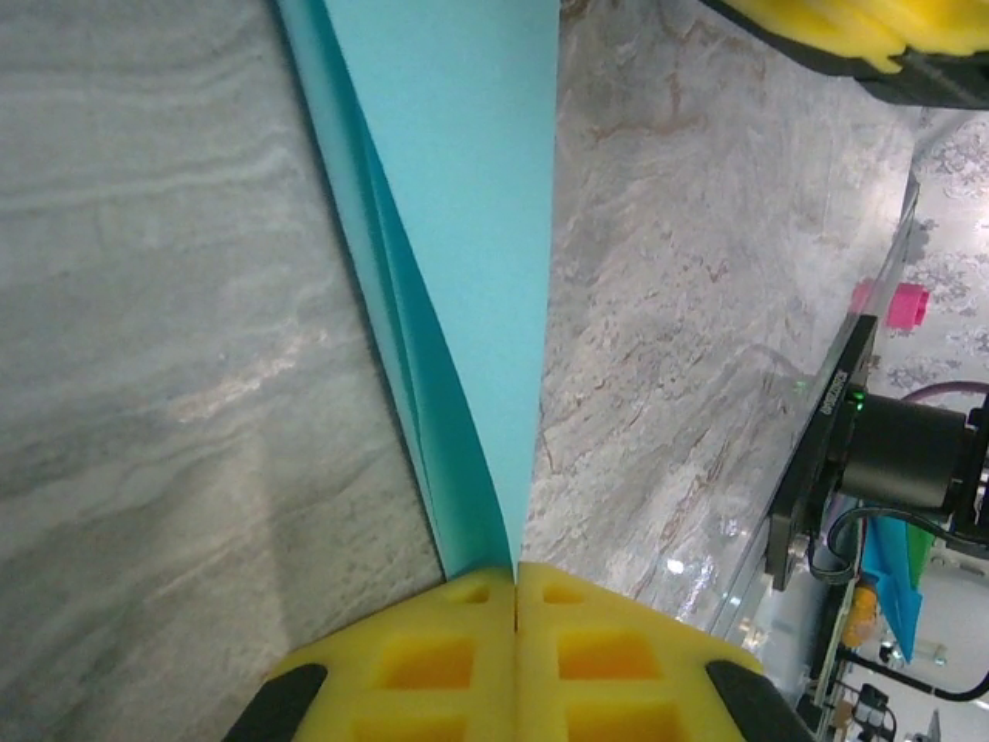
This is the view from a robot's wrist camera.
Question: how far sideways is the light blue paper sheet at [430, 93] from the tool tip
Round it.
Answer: 1 cm to the left or so.

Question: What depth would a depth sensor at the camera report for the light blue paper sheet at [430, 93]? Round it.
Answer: Maybe 6 cm.

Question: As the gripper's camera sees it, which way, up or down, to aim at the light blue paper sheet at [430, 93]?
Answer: Up, in the camera frame.

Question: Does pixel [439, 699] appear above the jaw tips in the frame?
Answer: No.

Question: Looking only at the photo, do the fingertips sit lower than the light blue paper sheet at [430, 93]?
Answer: Yes.

